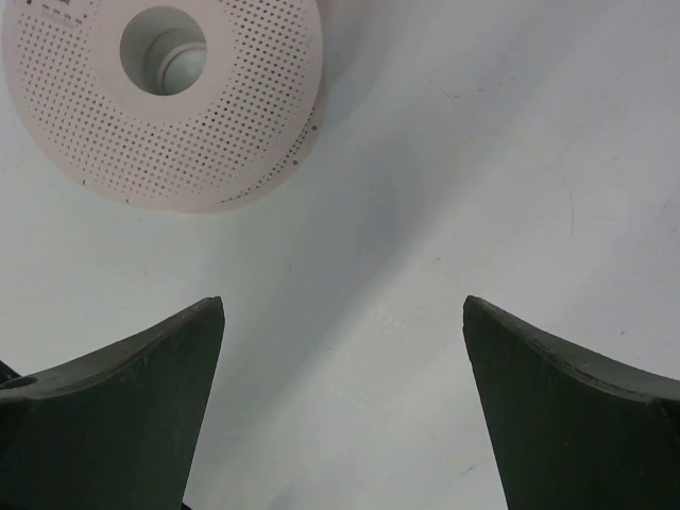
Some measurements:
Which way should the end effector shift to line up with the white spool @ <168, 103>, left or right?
Left.

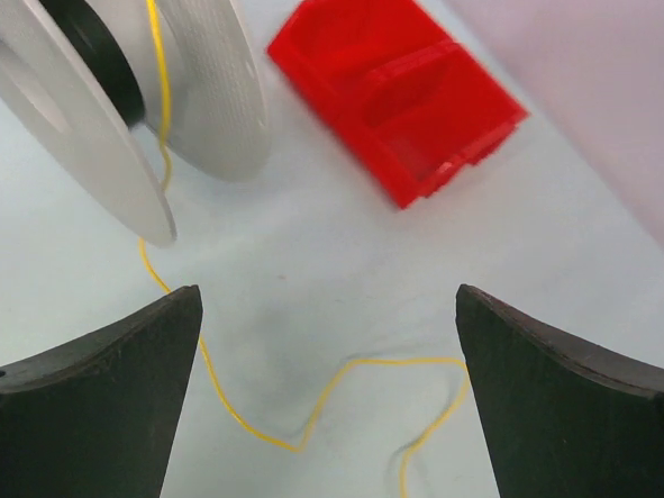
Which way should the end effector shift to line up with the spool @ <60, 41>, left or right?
Left.

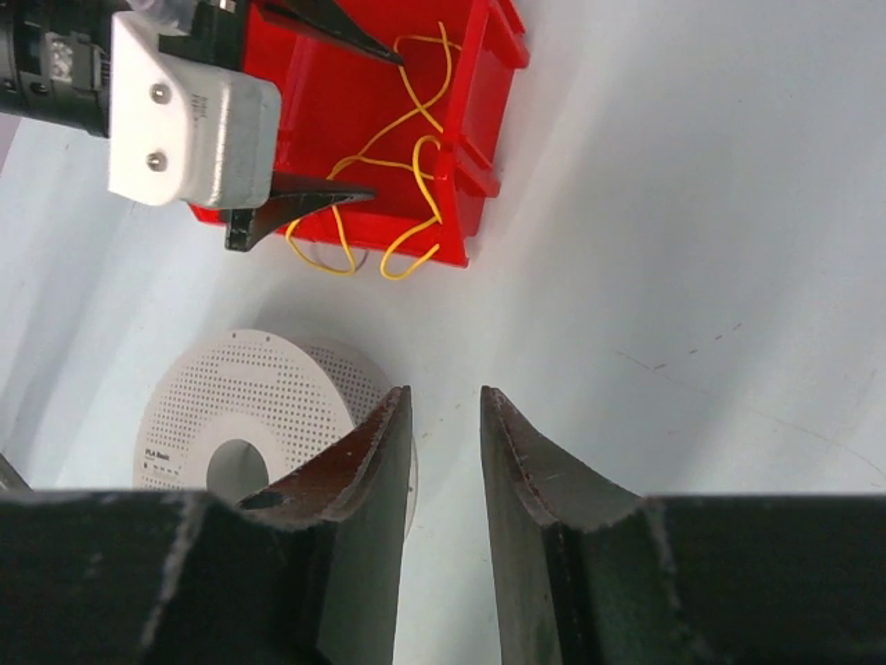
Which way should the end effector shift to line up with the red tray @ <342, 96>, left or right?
Left.

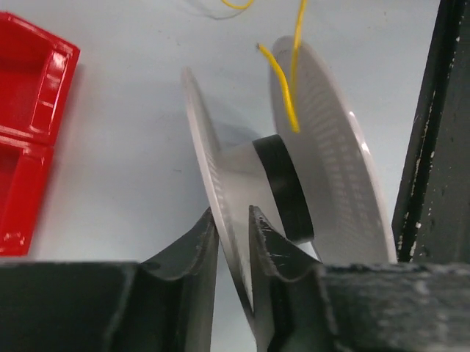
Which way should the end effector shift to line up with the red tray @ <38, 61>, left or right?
Left.

